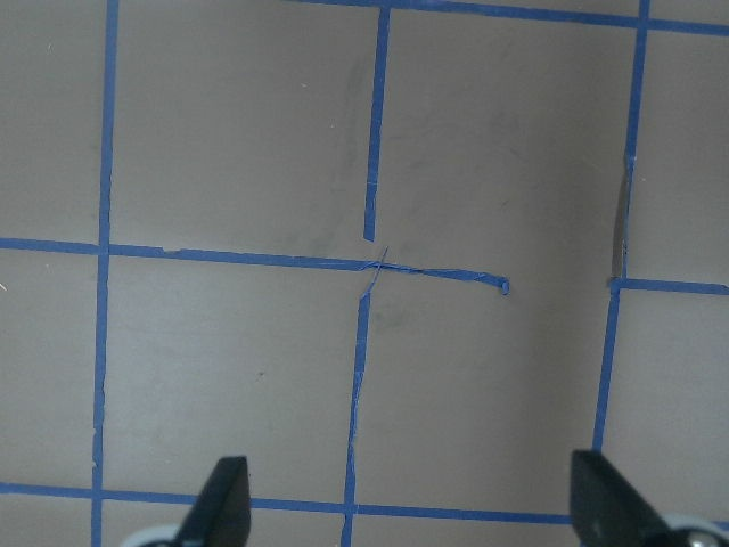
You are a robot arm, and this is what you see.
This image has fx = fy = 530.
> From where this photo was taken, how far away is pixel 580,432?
~20.4 in
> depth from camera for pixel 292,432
~20.2 in
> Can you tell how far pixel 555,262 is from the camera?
~19.7 in
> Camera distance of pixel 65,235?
~19.2 in
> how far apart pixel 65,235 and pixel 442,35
~15.4 in
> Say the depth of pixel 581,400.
~20.3 in
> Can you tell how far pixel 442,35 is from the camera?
~18.8 in
